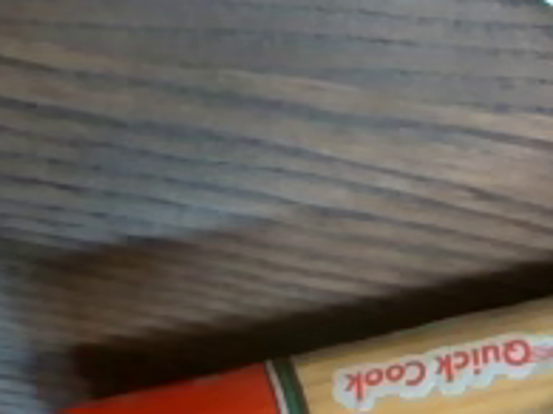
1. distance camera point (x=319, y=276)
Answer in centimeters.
It's roughly 22.2cm from the lens.
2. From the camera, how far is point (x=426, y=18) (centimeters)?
Point (x=426, y=18) sits about 19.9cm away.
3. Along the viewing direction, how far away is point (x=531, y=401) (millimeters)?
200mm from the camera.
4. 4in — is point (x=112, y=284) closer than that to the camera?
No
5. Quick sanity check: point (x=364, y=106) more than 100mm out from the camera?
Yes
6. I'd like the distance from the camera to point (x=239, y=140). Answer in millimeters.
About 205mm from the camera.
